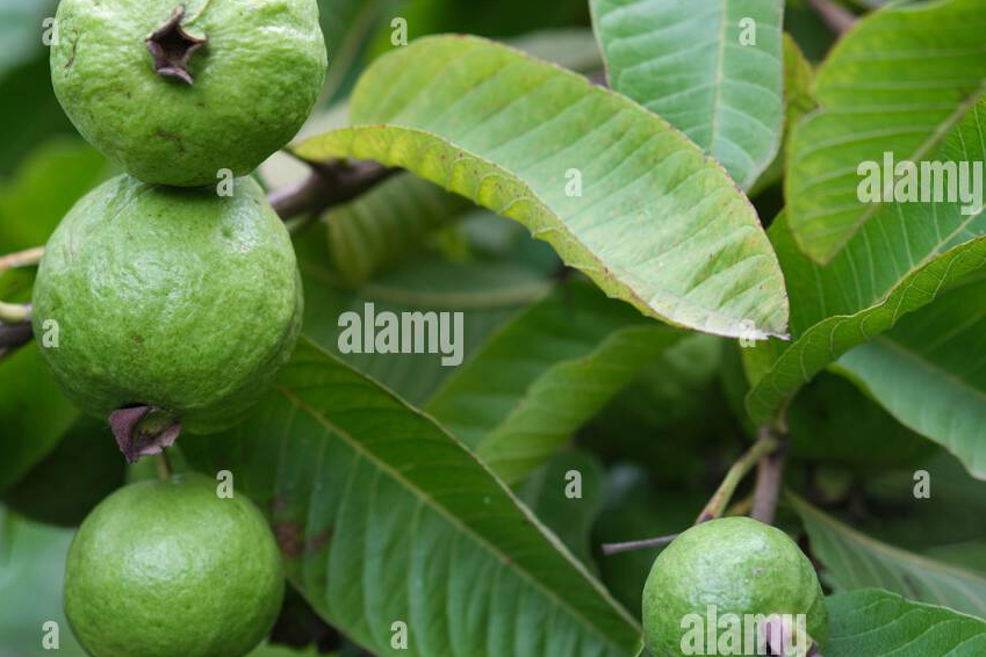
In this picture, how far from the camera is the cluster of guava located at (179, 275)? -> 45.8 cm
